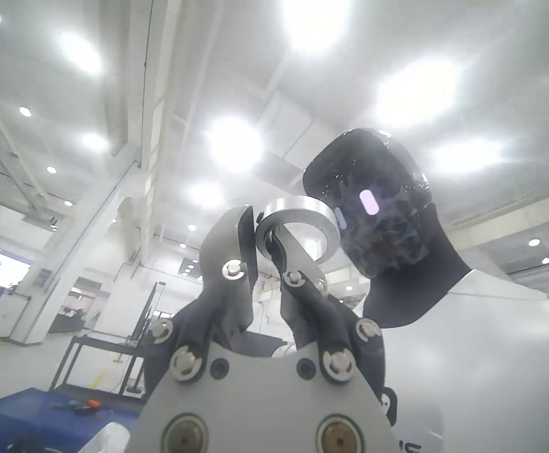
- what is distance of the spot at pixel (446, 414) to the camera
Use centimetres. No need to be exact.
- Close to 13 cm.
- what is distance between the spot at pixel (446, 414) and the spot at pixel (478, 130)
Use centimetres. No need to be exact.
- I'd say 425 cm.
- Is the spot at pixel (462, 287) farther from the camera than the spot at pixel (478, 130), or is it the other way around?
- My answer is the spot at pixel (478, 130).
- How far is the spot at pixel (293, 30) from me, looking through this camera, in centimetres? No need to be exact.
- Around 270 cm.
- whats closer to the camera the spot at pixel (175, 67) or the spot at pixel (248, 164)
- The spot at pixel (175, 67), by the look of it.
- I'd like the distance from the camera to the spot at pixel (116, 151). Use centimetres. No need to be exact.
- About 511 cm.
